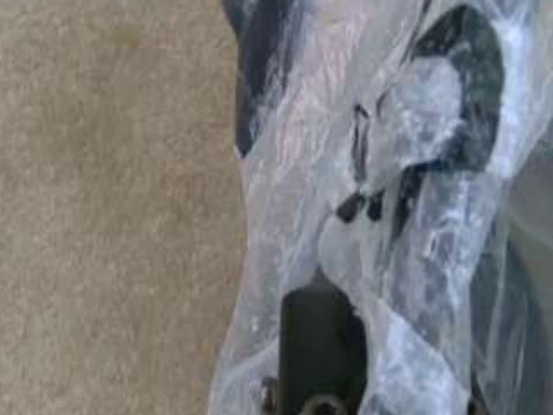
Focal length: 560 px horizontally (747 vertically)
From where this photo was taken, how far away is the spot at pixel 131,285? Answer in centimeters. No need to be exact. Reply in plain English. The spot at pixel 131,285 is at a depth of 38 cm.
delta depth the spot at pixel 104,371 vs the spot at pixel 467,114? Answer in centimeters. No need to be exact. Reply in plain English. In this image, the spot at pixel 104,371 is behind the spot at pixel 467,114 by roughly 27 cm.
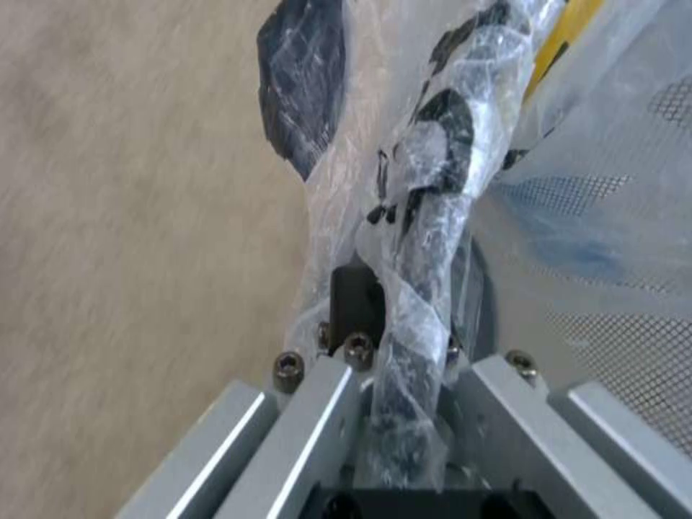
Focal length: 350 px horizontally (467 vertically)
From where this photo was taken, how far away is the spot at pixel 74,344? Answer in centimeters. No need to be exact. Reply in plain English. The spot at pixel 74,344 is at a depth of 39 cm.
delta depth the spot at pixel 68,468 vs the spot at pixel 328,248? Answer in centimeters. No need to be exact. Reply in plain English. In this image, the spot at pixel 68,468 is behind the spot at pixel 328,248 by roughly 22 cm.
